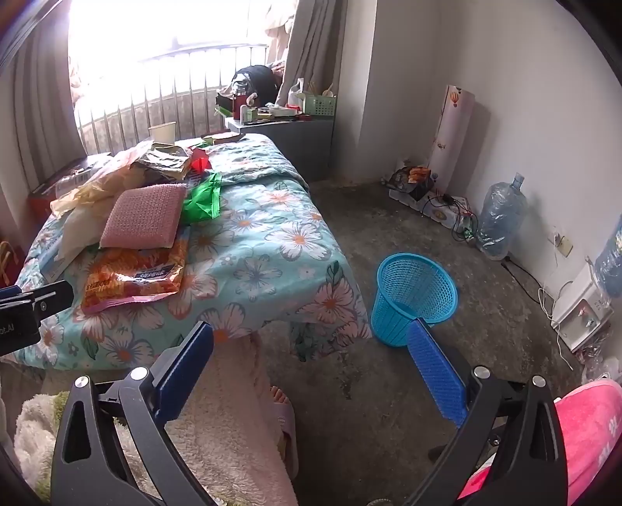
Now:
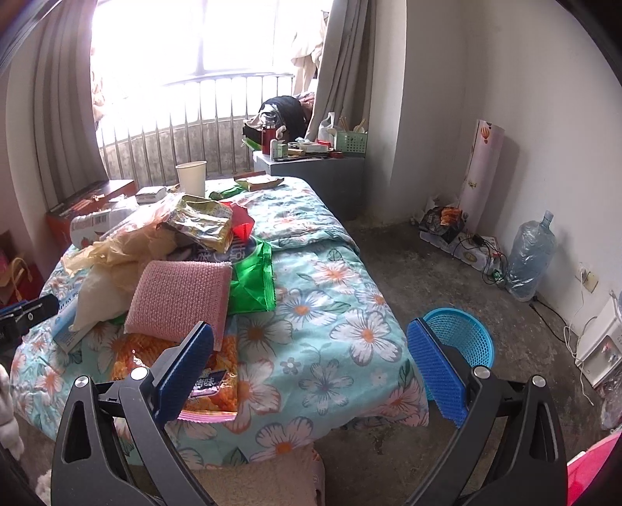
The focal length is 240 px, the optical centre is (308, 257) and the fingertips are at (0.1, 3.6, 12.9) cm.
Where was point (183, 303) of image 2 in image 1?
[146, 213]
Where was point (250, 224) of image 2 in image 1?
[205, 159]
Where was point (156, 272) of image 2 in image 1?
[127, 196]
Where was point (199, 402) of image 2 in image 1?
[150, 287]
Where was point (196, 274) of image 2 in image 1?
[157, 192]
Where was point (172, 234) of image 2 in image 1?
[142, 171]
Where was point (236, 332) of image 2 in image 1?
[187, 239]
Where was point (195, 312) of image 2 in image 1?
[154, 218]
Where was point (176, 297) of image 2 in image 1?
[141, 210]
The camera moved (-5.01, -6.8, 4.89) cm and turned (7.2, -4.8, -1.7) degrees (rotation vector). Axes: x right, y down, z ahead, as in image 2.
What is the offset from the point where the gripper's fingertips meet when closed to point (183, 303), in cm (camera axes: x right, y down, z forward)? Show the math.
In image 1: (146, 213)
Lens distortion: too large to triangulate
Depth by eye ≈ 19.8 cm
Right of the camera ≈ -11.5 cm
Down from the camera ≈ 4.2 cm
From the fingertips = (right, down, depth) - fingertips = (-11.5, 4.2, 19.8) - (0.1, 3.6, 12.9) = (-11.6, 0.6, 6.9) cm
Between the fingers? no
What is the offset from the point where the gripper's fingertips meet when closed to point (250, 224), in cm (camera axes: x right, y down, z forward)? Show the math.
In image 1: (205, 159)
Lens distortion: too large to triangulate
Depth by eye ≈ 28.9 cm
Right of the camera ≈ -7.2 cm
Down from the camera ≈ -4.1 cm
From the fingertips = (right, down, depth) - fingertips = (-7.2, -4.1, 28.9) - (0.1, 3.6, 12.9) = (-7.3, -7.7, 16.0) cm
Between the fingers? no
